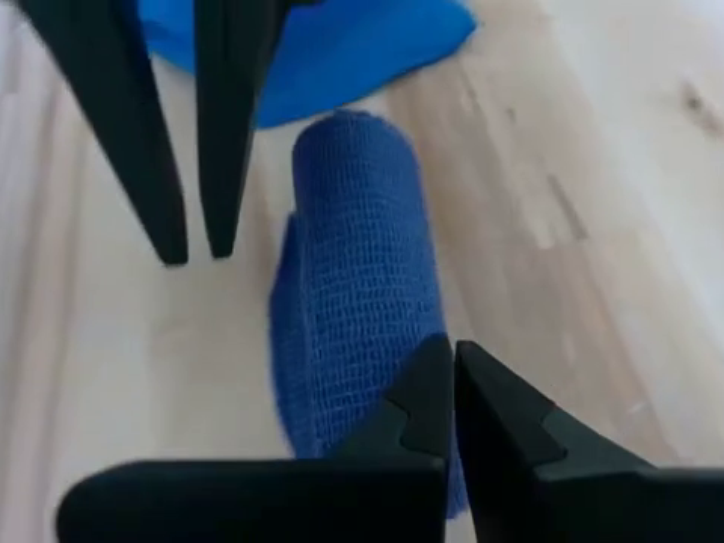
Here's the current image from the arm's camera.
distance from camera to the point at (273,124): 7.4 inches
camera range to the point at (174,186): 4.1 inches
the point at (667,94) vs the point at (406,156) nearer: the point at (406,156)
